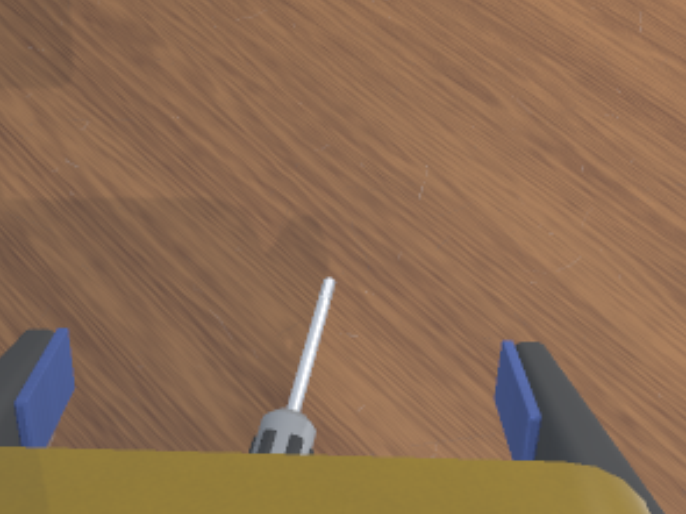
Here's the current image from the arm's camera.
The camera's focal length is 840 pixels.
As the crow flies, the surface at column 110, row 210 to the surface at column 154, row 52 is 0.10 meters.
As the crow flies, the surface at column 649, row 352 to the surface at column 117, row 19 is 0.28 meters.
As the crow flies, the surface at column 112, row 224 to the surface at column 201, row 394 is 0.08 meters.
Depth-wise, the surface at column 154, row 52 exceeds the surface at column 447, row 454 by 0.09 meters.
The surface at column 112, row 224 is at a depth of 0.32 meters.
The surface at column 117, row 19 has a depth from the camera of 0.39 meters.
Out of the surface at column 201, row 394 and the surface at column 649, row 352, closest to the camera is the surface at column 201, row 394.
